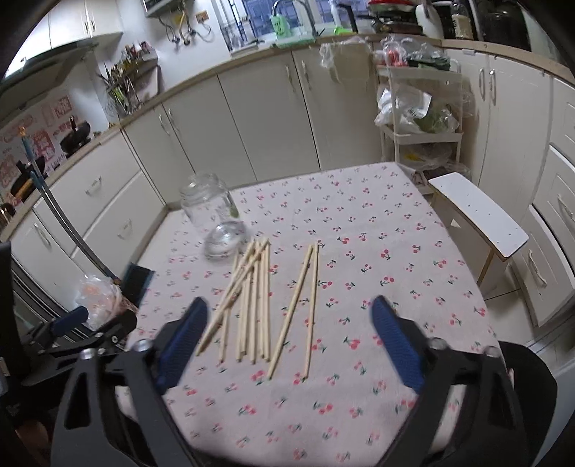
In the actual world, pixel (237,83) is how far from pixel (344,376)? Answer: around 116.5 cm
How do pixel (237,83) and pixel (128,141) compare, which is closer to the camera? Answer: pixel (237,83)
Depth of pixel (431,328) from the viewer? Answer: around 19.3 cm
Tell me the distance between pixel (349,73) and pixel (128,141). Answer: around 136.1 cm
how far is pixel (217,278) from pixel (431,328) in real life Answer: around 30.9 cm
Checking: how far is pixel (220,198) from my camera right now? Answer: around 33.7 cm
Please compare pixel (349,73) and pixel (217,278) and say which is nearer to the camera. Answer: pixel (217,278)
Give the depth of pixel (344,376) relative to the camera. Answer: around 19.0 cm
